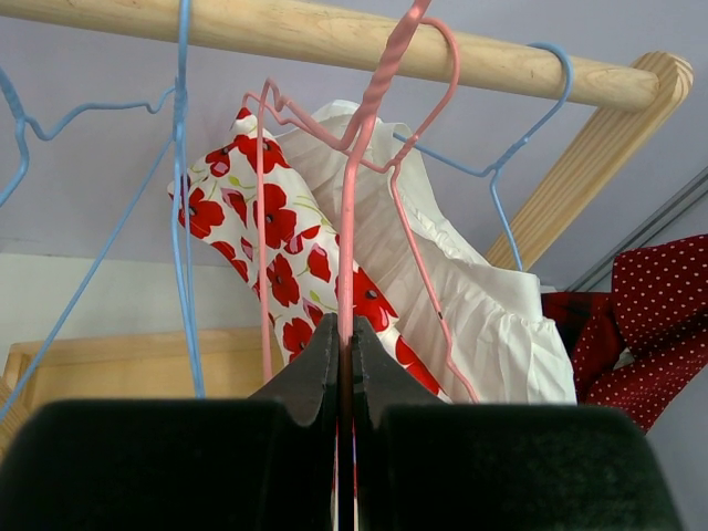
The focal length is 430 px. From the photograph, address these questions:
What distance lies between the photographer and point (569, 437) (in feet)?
0.106

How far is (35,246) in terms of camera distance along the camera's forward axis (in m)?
0.678

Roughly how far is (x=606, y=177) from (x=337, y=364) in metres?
0.349

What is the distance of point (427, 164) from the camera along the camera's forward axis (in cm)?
66.4

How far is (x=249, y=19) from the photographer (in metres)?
0.201

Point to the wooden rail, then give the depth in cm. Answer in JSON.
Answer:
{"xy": [333, 33], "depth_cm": 21.8}

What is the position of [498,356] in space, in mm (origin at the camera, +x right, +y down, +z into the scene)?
(107, 65, 322)

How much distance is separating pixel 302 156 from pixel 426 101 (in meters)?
0.217

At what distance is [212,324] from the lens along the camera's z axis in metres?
0.715

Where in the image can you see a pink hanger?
(352, 188)

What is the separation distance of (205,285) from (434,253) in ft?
1.683

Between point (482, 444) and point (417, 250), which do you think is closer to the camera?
point (482, 444)

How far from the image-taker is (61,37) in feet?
1.450

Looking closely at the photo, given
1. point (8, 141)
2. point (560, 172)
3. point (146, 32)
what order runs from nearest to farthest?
point (146, 32), point (560, 172), point (8, 141)

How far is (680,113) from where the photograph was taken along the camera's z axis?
659 millimetres

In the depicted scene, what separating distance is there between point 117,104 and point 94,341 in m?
0.323

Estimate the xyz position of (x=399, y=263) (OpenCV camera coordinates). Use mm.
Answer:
(41, -5, 406)

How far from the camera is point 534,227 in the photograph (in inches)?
16.58

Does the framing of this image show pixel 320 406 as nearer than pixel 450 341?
Yes
